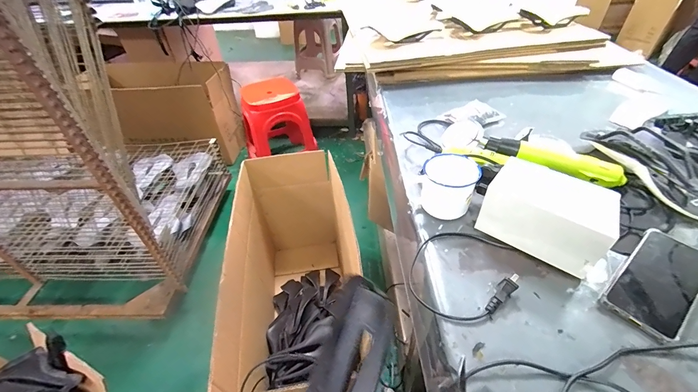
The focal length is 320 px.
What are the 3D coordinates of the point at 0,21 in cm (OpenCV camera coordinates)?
(-73.6, -36.9, 67.1)

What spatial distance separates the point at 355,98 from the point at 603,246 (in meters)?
1.92

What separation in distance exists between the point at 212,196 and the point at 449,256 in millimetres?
1418

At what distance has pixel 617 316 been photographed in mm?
404

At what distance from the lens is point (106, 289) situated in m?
1.40

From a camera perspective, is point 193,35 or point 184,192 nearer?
point 184,192

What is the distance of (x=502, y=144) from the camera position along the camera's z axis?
1.965 ft

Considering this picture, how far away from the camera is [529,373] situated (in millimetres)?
360

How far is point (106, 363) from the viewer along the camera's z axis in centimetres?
119.3

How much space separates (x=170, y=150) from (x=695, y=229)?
74.10 inches

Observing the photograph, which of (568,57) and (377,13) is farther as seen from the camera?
(377,13)

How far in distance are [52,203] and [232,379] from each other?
962 millimetres

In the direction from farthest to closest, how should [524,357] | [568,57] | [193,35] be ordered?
[193,35] > [568,57] > [524,357]

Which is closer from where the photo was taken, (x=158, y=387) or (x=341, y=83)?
(x=158, y=387)

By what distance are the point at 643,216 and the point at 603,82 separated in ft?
1.82

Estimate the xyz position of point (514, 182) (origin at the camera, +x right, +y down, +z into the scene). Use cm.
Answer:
(23.8, -1.9, 45.8)

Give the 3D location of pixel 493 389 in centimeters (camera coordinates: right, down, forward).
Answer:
(15.9, 21.3, 34.9)

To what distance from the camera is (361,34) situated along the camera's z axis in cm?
101.8

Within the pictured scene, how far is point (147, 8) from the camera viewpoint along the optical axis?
1902mm

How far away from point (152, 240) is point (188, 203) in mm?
340

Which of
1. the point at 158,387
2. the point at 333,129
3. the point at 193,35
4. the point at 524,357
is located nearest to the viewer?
the point at 524,357

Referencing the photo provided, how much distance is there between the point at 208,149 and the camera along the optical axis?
159.8 centimetres

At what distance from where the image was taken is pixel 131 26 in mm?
1903
